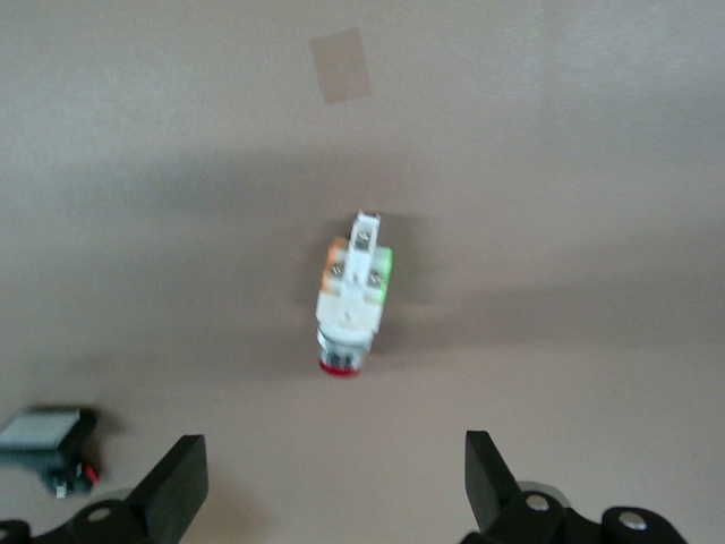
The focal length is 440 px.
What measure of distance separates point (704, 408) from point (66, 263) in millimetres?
380

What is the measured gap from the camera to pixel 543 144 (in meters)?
0.212

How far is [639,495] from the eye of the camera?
28.2 centimetres

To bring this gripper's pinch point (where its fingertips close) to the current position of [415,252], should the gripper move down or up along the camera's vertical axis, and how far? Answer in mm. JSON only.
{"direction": "up", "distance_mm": 75}

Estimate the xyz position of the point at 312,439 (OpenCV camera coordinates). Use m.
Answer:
(-0.035, 0.104, 0.281)

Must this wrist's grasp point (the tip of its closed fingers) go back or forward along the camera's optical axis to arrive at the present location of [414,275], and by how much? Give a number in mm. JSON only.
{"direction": "forward", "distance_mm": 75}

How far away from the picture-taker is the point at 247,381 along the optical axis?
0.269 m

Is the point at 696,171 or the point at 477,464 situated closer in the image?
the point at 477,464

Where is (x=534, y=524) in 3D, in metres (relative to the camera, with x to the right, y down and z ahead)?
(0.037, 0.055, 0.097)

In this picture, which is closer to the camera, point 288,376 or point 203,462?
point 203,462

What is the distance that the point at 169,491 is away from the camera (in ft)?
0.401

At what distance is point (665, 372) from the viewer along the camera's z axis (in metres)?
0.251

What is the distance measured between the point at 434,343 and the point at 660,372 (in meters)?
0.132

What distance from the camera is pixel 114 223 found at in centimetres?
23.8

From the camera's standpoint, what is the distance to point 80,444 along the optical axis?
27.3 cm

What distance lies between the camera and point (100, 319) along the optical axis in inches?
10.22

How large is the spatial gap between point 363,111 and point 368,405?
16.9 cm

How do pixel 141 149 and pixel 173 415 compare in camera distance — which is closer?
pixel 141 149

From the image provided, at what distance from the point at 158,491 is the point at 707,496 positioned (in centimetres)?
32.9

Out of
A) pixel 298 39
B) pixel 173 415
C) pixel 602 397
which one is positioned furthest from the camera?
pixel 173 415

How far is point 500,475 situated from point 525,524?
0.073ft

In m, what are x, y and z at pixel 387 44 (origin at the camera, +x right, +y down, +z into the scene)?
(0.010, -0.107, 0.201)

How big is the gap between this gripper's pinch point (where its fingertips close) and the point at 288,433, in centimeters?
12.9

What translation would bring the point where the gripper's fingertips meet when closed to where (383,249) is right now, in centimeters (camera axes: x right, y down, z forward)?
(1.9, -7.6, 5.8)

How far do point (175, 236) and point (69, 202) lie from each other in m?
0.059

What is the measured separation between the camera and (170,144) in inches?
8.74

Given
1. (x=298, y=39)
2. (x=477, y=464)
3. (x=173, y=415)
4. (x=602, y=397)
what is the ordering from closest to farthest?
(x=477, y=464)
(x=298, y=39)
(x=602, y=397)
(x=173, y=415)
